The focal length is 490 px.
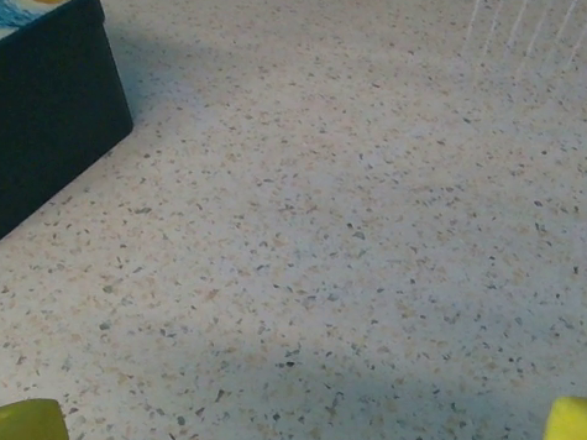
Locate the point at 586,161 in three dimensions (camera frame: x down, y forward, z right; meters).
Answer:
(-0.031, 0.253, 0.154)

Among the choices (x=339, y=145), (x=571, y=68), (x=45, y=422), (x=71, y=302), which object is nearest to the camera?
(x=45, y=422)

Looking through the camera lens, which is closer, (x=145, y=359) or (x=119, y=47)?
(x=145, y=359)

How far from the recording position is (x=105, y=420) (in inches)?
6.46

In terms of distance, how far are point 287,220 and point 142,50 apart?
0.574ft

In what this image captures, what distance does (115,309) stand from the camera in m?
0.193

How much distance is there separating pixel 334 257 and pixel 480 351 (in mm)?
70

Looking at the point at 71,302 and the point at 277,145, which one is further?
the point at 277,145

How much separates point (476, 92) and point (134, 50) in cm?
21.9

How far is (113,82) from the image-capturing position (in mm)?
237

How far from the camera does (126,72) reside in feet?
0.998

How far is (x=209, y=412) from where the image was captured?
6.56 inches

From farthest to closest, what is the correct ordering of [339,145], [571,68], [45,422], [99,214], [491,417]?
[571,68] → [339,145] → [99,214] → [491,417] → [45,422]

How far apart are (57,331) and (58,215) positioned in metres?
0.062

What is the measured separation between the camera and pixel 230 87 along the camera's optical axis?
294 millimetres

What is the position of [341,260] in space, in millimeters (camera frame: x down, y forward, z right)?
(18, 210, 21)

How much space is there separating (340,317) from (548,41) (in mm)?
265

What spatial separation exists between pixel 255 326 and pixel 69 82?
0.135 meters

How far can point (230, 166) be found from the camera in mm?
249

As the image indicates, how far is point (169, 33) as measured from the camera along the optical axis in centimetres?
33.5

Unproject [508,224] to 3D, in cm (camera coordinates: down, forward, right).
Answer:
(0.2, 22.4, 10.0)

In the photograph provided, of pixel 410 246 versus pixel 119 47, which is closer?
pixel 410 246

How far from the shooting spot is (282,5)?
0.362 metres
